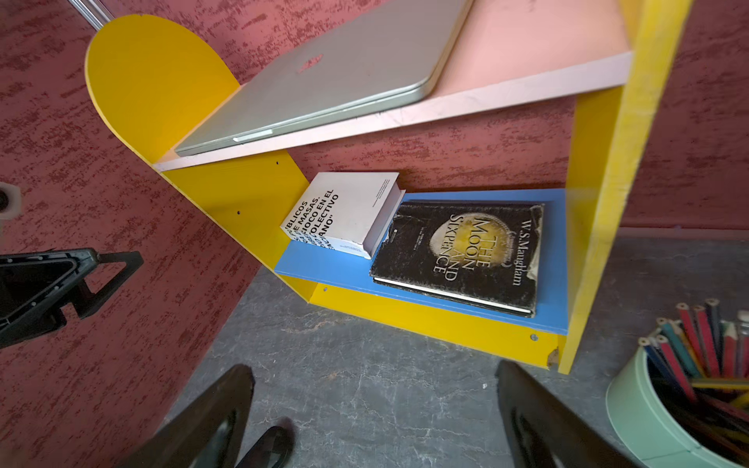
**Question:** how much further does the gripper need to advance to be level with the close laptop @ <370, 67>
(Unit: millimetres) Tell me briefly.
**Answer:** Looking down the gripper's axis, the fingertips are behind the close laptop @ <370, 67> by 148 mm.

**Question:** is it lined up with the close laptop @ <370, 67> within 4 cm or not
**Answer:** Nope

